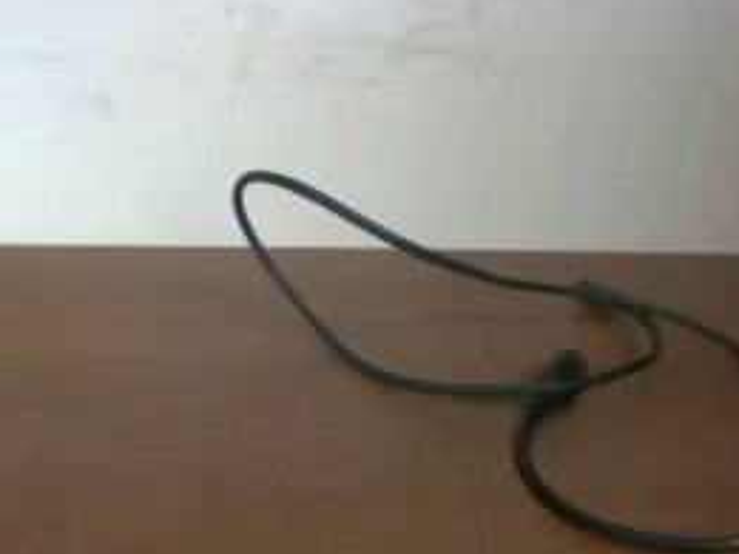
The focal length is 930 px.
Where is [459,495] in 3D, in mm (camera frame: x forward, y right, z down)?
(400, 38, 95)

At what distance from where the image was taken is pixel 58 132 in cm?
57.9

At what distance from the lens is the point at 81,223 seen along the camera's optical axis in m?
0.606

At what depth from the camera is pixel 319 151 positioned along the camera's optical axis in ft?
1.999

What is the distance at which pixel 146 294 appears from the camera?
0.553 metres

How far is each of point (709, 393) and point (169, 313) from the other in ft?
0.976

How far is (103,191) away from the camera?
23.63 inches

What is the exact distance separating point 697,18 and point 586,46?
0.068 metres

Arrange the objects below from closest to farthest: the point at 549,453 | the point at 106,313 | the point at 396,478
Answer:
1. the point at 396,478
2. the point at 549,453
3. the point at 106,313

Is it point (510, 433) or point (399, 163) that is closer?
point (510, 433)

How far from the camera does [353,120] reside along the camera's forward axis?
0.603 metres

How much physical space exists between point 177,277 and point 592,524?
0.307m

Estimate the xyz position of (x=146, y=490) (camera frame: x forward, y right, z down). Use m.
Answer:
(0.384, -0.096, 0.092)

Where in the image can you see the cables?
[541, 384]

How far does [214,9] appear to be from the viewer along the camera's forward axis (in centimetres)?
56.3

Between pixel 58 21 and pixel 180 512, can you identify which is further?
pixel 58 21

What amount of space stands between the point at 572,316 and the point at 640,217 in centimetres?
12.5

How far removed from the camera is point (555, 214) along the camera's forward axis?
649 millimetres
